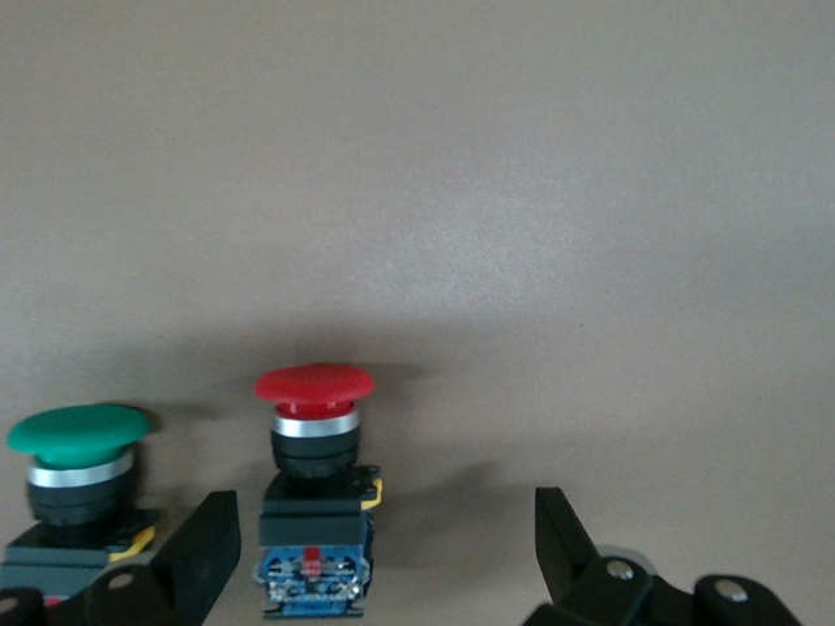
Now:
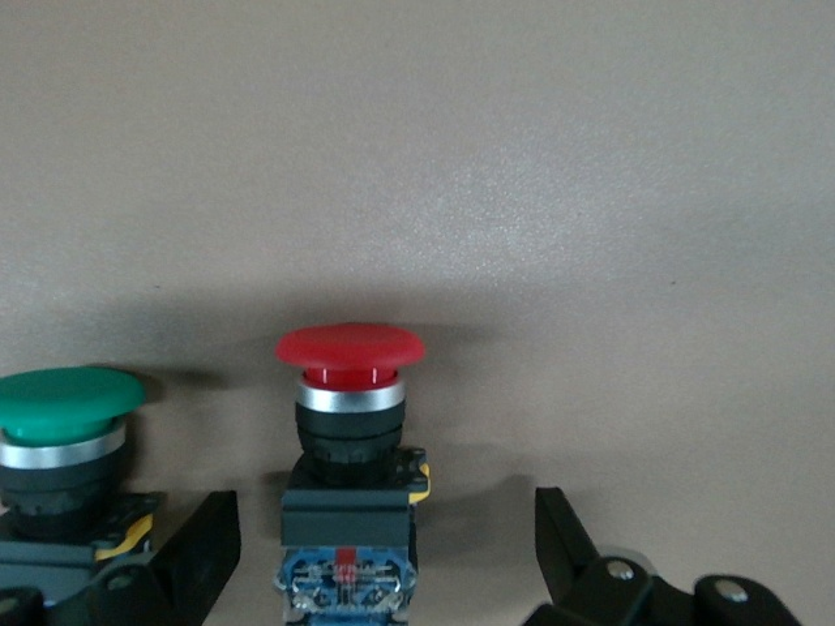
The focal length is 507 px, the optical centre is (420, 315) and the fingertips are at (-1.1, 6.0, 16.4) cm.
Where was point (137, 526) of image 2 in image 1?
[142, 535]
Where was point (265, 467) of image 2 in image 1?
[248, 483]
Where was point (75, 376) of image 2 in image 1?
[91, 412]
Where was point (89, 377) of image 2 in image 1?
[103, 413]
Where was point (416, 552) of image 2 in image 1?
[372, 551]
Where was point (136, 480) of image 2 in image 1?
[140, 498]
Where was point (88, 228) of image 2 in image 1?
[101, 290]
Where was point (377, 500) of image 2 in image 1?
[336, 507]
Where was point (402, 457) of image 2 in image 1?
[360, 473]
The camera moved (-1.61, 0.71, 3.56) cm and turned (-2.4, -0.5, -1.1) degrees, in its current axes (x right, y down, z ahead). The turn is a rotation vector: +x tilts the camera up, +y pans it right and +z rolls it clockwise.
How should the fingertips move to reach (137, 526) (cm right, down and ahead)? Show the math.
In image 1: (142, 535)
Lens distortion: small
Corrected for the turn = (142, 535) rotated by (2.4, 0.5, 1.1) degrees = (148, 504)
Disparity in y = 504 − 526 = -22 px
Pixels from centre = 504 − 315 = 189 px
Depth = (focal length × move down − pixels from centre × move ahead) ÷ disparity = (507 × 0.71 − 189 × 3.56) ÷ (-22) = (359.97 − 672.84) ÷ (-22) = -312.87 ÷ (-22) = 14.2 cm
Right of the camera = (x − centre x) × depth ÷ focal length = (137 − 420) × 14.2 ÷ 507 = -7.9 cm
Down from the camera = (y − centre y) × depth ÷ focal length = (526 − 315) × 14.2 ÷ 507 = 5.9 cm
Offset = (right, down, depth) − fingertips = (-7.9, 5.9, 14.2) − (-1.1, 6.0, 16.4) = (-6.8, -0.1, -2.2) cm
Between the fingers? no
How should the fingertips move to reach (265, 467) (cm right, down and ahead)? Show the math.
In image 1: (248, 483)
Lens distortion: small
Corrected for the turn = (248, 483) rotated by (2.4, 0.5, 1.1) degrees = (252, 456)
Disparity in x = 252 − 265 = -13 px
Pixels from centre = 252 − 420 = -168 px
Depth = (focal length × move right − pixels from centre × move ahead) ÷ disparity = (507 × (-1.61) − (-168) × 3.56) ÷ (-13) = (-816.27 − (-598.08)) ÷ (-13) = -218.19 ÷ (-13) = 16.8 cm
Right of the camera = (x − centre x) × depth ÷ focal length = (265 − 420) × 16.8 ÷ 507 = -5.1 cm
Down from the camera = (y − centre y) × depth ÷ focal length = (467 − 315) × 16.8 ÷ 507 = 5.0 cm
Offset = (right, down, depth) − fingertips = (-5.1, 5.0, 16.8) − (-1.1, 6.0, 16.4) = (-4.0, -1.0, 0.4) cm
Between the fingers? maybe
